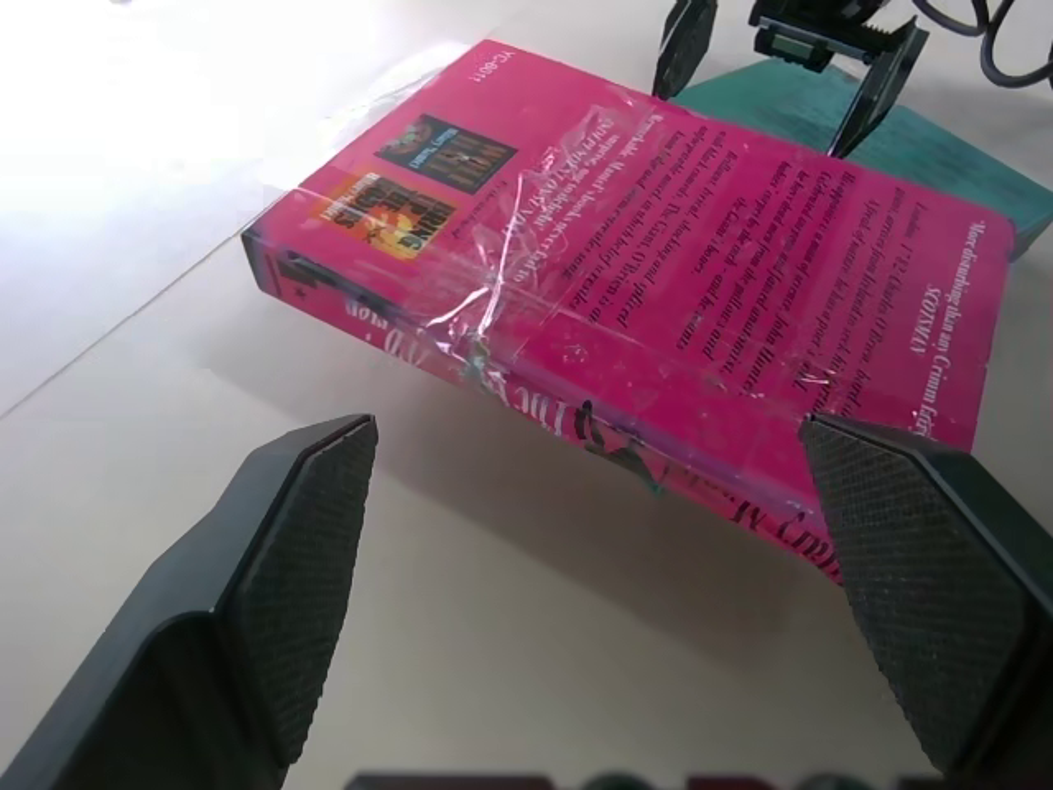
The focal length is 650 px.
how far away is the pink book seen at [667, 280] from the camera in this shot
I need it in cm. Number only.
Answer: 21.2
